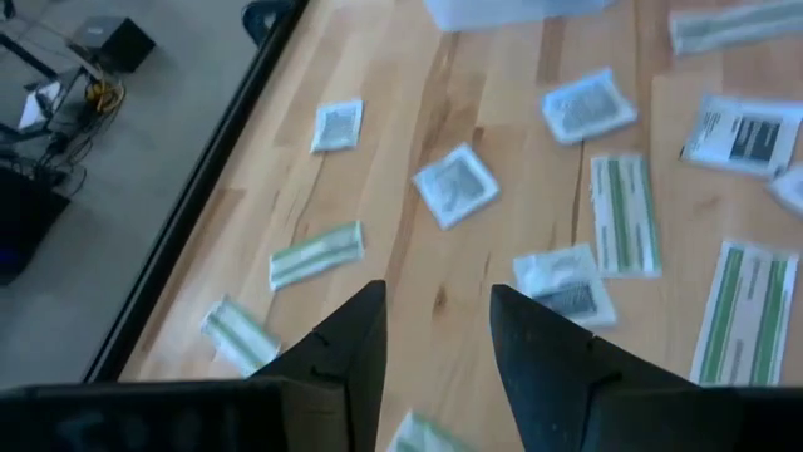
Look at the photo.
Estimate the camera-relative 3D coordinates of the white packet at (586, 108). Units: cm. Axes: x right, y down, z forward. (14.0, -9.3, 31.2)
